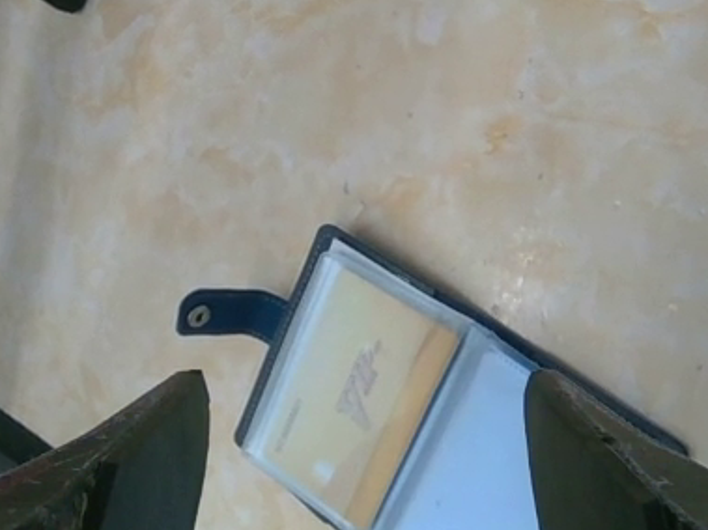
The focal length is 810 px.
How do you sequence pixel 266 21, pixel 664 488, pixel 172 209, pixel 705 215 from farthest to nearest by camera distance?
pixel 172 209 > pixel 266 21 > pixel 705 215 > pixel 664 488

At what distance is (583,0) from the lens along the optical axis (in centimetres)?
26.8

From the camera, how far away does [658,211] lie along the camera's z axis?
246mm

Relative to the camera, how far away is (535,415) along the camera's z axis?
0.139 m

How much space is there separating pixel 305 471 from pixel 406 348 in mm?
66

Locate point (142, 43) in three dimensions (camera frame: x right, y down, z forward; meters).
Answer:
(-0.110, -0.116, 0.429)

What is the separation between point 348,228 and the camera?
0.327 m

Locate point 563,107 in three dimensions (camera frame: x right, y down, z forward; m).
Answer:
(0.071, -0.053, 0.270)

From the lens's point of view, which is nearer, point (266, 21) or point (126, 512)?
point (126, 512)

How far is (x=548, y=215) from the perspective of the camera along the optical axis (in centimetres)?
27.0

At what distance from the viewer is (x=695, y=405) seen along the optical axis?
0.234 metres

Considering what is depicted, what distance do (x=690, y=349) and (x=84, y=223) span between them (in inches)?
13.07

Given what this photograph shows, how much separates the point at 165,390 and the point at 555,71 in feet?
0.640

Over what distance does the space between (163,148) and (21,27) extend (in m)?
0.178

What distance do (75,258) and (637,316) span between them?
0.321 m

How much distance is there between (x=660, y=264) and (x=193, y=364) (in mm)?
224

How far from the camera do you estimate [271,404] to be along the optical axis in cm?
32.1

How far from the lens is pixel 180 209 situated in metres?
0.399

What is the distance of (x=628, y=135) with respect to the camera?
0.834ft

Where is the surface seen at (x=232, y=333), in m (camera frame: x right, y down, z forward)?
(-0.049, 0.028, 0.334)

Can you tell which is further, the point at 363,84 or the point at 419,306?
the point at 363,84

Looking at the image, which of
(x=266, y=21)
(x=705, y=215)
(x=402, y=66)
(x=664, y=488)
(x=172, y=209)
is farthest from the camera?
(x=172, y=209)

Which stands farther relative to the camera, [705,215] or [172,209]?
[172,209]
